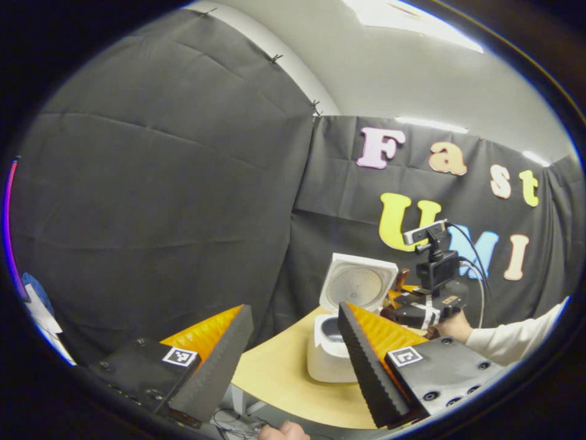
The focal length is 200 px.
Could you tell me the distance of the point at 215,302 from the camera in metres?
0.831

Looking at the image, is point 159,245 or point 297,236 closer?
point 159,245

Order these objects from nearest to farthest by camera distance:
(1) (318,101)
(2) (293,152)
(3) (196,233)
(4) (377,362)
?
1. (4) (377,362)
2. (3) (196,233)
3. (2) (293,152)
4. (1) (318,101)

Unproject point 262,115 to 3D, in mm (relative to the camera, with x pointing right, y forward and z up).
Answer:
(-160, 865, 609)

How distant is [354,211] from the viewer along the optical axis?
1142 millimetres

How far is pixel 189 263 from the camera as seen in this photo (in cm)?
68.9

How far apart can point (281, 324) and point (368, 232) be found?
2.947 ft

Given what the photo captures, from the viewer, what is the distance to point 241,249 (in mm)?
951

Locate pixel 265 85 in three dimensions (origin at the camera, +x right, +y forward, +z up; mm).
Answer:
(-151, 802, 820)

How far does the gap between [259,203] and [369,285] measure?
693 mm

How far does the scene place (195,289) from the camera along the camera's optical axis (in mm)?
724

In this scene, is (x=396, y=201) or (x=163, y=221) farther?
(x=396, y=201)

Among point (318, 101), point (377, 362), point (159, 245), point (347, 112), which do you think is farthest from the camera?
point (347, 112)

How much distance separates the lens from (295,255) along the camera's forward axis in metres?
1.238

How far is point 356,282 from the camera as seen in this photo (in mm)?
661

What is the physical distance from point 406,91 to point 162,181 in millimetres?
3137

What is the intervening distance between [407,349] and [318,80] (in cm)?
336.3

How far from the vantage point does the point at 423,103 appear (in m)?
1.919

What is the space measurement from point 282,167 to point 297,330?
100.1 centimetres

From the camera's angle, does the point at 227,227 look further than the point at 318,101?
No

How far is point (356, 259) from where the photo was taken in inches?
25.22

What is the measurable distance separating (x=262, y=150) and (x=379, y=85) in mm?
2545

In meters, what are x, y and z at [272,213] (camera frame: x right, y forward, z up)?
(-0.119, 1.128, 0.042)
